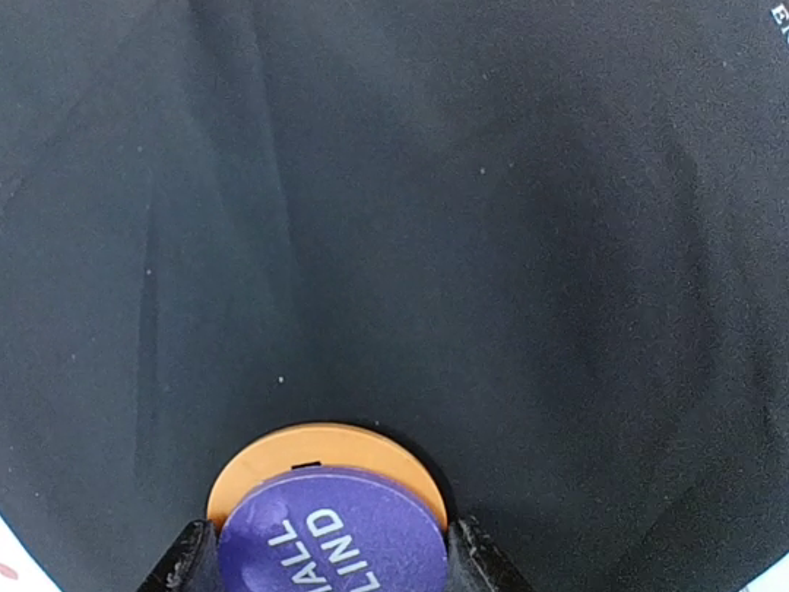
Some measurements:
- the orange disc at 306,445 depth estimate (centimeters): 9
- depth at the purple button disc at 335,559 (centimeters): 8
